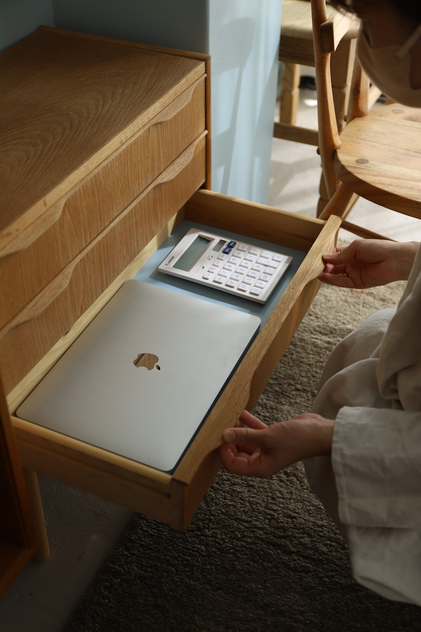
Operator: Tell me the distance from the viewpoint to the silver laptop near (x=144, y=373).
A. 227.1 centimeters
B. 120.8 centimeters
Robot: B. 120.8 centimeters
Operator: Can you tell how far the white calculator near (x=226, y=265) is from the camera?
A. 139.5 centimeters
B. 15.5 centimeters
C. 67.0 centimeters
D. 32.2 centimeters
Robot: A. 139.5 centimeters
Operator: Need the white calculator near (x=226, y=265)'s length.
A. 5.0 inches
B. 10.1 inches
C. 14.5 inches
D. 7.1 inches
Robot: D. 7.1 inches
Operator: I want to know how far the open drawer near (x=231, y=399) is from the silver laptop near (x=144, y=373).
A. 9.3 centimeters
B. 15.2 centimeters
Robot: B. 15.2 centimeters
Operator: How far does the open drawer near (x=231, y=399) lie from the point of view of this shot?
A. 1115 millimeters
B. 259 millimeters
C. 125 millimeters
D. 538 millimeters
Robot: A. 1115 millimeters
